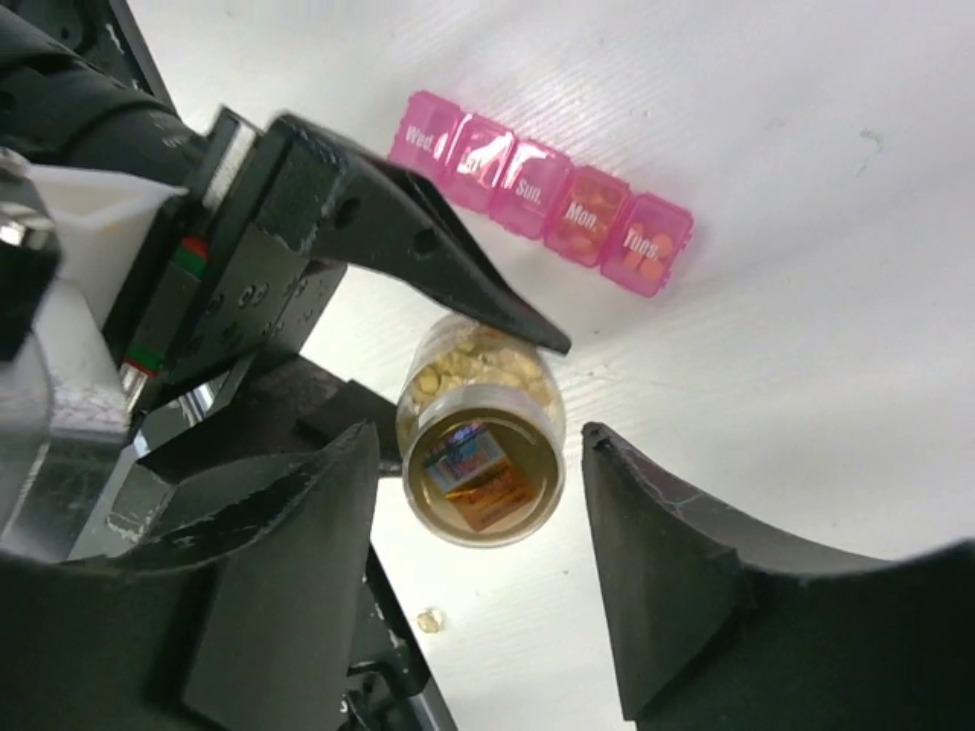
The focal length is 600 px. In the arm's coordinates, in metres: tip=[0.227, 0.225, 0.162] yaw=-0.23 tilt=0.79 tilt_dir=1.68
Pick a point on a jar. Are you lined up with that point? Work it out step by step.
Jar: pixel (482, 410)
Spot straight below the gripper: (480, 434)
Error right in the image ≈ 0.004 m
Error up in the image ≈ 0.009 m
Image right, in the arm's axes = (cos(yaw), sin(yaw)) = (cos(-0.23), sin(-0.23)) = (0.974, -0.228)
Image up, in the arm's axes = (-sin(yaw), cos(yaw)) = (0.228, 0.974)
Move = error right × image right + error up × image up = 0.004 × (0.974, -0.228) + 0.009 × (0.228, 0.974) = (0.006, 0.008) m
New position = tip + move = (0.227, 0.225) + (0.006, 0.008) = (0.233, 0.233) m
Distance to move = √(0.006² + 0.008²) = 0.010 m
Lined up (within 0.02 m)? 0.010 < 0.02, so yes
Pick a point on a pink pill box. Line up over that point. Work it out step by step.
Pink pill box: pixel (651, 232)
Spot straight below the gripper: (480, 434)
Error right in the image ≈ 0.033 m
Error up in the image ≈ 0.058 m
Image right, in the arm's axes = (cos(yaw), sin(yaw)) = (cos(-0.23), sin(-0.23)) = (0.974, -0.228)
Image up, in the arm's axes = (-sin(yaw), cos(yaw)) = (0.228, 0.974)
Move = error right × image right + error up × image up = 0.033 × (0.974, -0.228) + 0.058 × (0.228, 0.974) = (0.045, 0.049) m
New position = tip + move = (0.227, 0.225) + (0.045, 0.049) = (0.272, 0.274) m
Distance to move = √(0.045² + 0.049²) = 0.067 m
Lined up before the move (within 0.02 m)? 0.067 ≥ 0.02, so no
